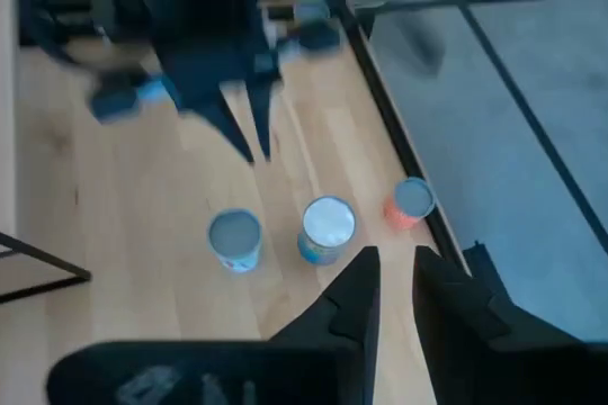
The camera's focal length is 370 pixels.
[request] how wide the blue-labelled can at pixel (328, 218) is?
Options: 3.2cm | 6.1cm
[reply] 6.1cm
[request] 15cm of clearance, enough for the orange can at pixel (411, 203)?
Options: Yes | No
[reply] Yes
[request] What's the camera depth reading for the orange can at pixel (411, 203)?
Options: 113.4cm | 53.6cm
[reply] 53.6cm
[request] How far does the blue-labelled can at pixel (328, 218) lie from the point of view of this shot?
Options: 46.1cm | 24.7cm
[reply] 46.1cm
